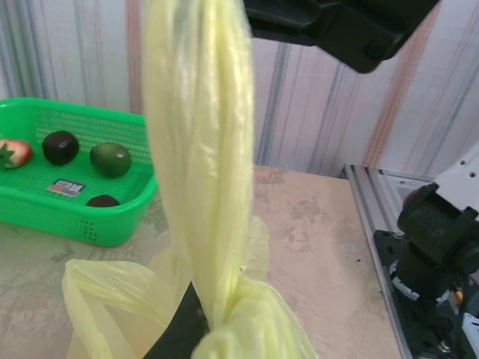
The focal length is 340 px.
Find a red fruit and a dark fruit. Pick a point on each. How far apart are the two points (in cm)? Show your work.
Red fruit: at (8, 152), depth ≈ 57.3 cm
Dark fruit: at (60, 145), depth ≈ 59.3 cm
Offset in the image plane ≈ 8.2 cm
Depth offset = 59.3 − 57.3 = 2.0 cm
Distance = √(offset in the image plane² + depth offset²) = √(8.2² + 2.0²) = 8.4 cm
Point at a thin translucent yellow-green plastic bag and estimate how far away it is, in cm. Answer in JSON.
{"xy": [209, 170], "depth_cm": 9.4}
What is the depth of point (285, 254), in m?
0.488
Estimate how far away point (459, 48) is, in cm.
58.0
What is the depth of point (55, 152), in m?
0.592
